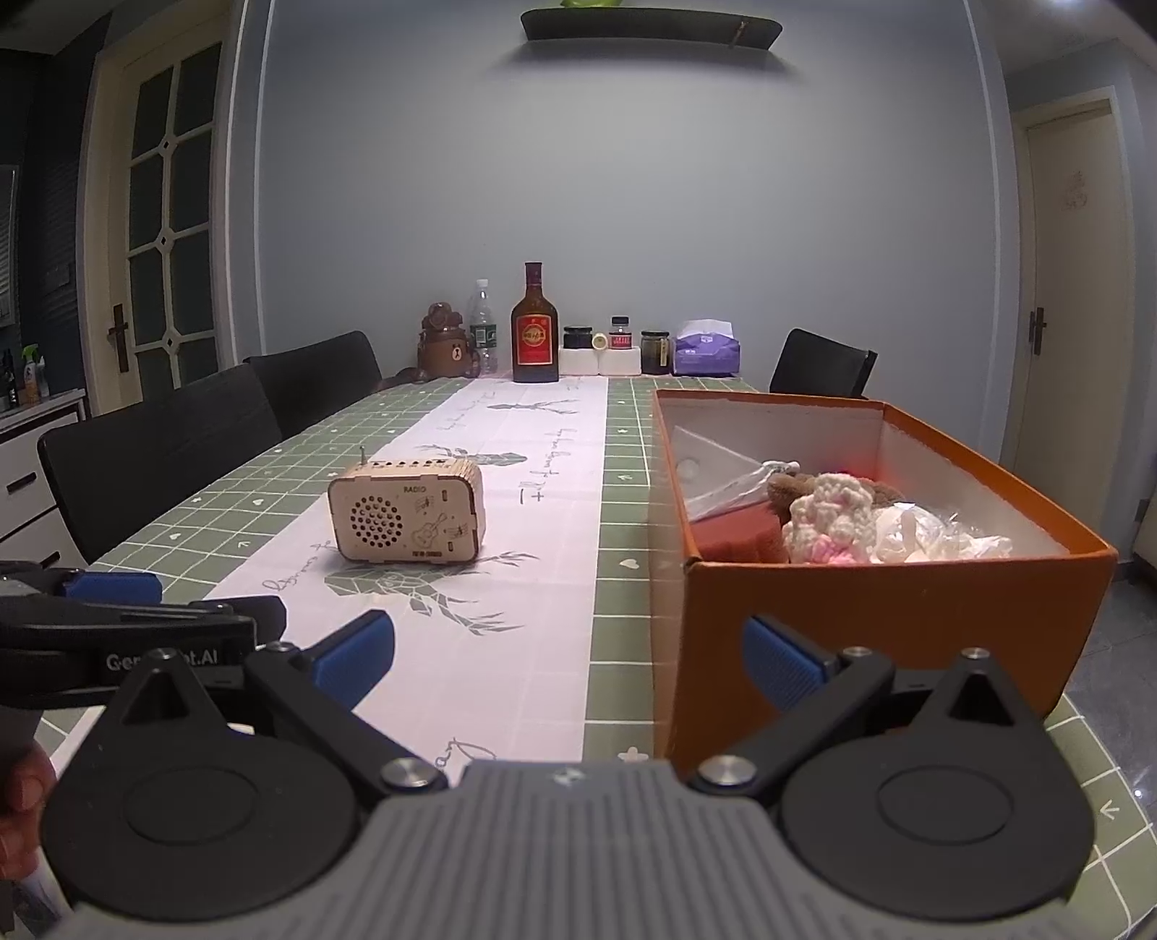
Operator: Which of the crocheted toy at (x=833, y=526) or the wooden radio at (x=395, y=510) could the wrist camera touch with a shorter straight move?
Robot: the crocheted toy
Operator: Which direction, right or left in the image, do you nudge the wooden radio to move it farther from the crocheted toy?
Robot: left
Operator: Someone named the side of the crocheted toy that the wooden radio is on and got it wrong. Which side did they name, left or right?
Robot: right
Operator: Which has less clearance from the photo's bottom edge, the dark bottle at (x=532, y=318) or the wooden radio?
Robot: the wooden radio
